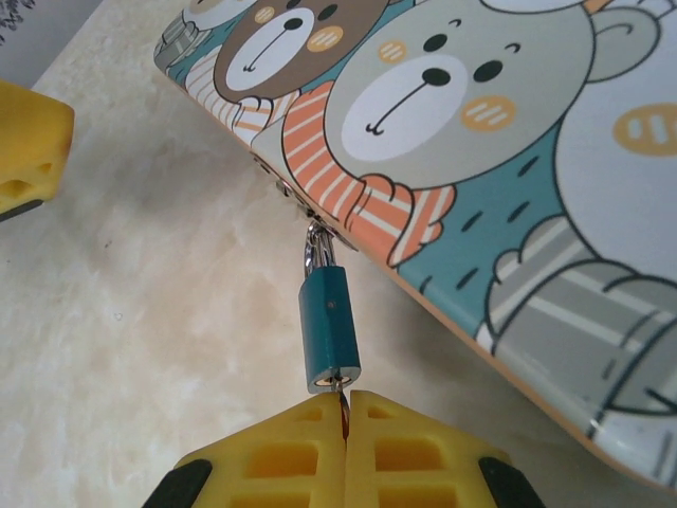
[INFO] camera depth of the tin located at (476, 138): 6 cm
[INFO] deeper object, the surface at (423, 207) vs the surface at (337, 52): The surface at (337, 52)
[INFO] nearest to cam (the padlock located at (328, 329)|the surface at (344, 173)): The surface at (344, 173)
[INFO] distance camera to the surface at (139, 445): 16 cm
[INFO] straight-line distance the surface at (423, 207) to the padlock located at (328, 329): 4 cm
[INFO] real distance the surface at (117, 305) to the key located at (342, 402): 17 cm
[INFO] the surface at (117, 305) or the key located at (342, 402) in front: The key located at (342, 402)
